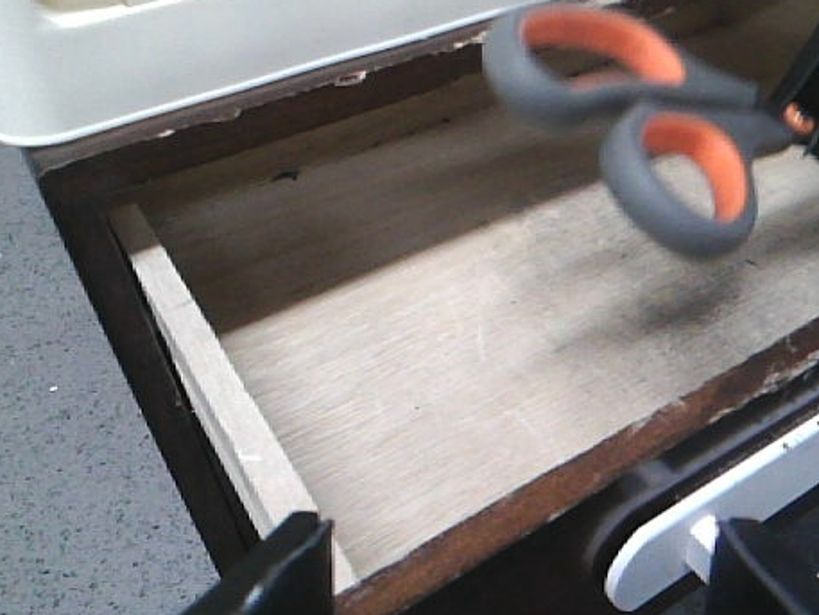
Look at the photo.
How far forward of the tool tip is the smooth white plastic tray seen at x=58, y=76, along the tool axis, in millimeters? The smooth white plastic tray seen at x=58, y=76 is 124 millimeters ahead.
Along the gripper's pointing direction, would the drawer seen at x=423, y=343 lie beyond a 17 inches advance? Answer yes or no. No
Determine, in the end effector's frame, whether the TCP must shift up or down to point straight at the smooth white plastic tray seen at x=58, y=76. For pointing at the smooth white plastic tray seen at x=58, y=76, the required vertical shift in the end effector's frame is up.
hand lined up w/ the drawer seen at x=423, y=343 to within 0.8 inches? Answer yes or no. No
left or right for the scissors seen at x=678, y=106 Should be right.
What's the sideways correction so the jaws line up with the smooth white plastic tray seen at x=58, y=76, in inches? Roughly 4.3 inches left.
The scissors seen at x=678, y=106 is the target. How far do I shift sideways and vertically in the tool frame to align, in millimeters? The in-plane displacement from the gripper axis to the scissors seen at x=678, y=106 amounts to 43 millimeters right and 44 millimeters up.
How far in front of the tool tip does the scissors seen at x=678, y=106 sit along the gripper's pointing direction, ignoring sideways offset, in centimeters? 14.1 centimeters or so.
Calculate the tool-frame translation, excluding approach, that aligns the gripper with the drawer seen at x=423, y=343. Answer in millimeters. The sideways and vertical offset from the gripper's axis to the drawer seen at x=423, y=343 is 30 millimeters left and 37 millimeters down.
